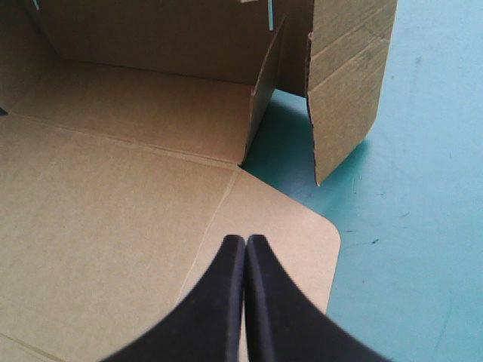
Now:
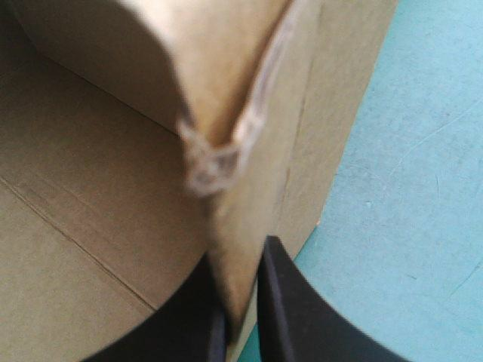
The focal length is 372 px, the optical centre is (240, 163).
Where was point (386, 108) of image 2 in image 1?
hidden
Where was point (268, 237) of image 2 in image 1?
moved
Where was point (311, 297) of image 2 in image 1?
on the gripper
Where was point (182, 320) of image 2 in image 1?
on the gripper
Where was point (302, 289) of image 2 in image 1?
on the gripper
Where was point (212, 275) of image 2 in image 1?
on the gripper
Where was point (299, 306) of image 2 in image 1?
on the gripper
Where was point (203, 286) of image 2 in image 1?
on the gripper
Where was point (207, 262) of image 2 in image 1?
on the gripper
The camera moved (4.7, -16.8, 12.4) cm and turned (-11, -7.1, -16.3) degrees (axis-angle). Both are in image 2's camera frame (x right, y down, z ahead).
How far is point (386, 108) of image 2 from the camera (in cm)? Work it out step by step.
Match in image 1: hidden, so can't triangulate
Estimated depth ≈ 27.5 cm
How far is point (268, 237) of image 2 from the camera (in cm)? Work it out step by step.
Match in image 1: it moved, so can't triangulate
Estimated depth ≈ 11.4 cm
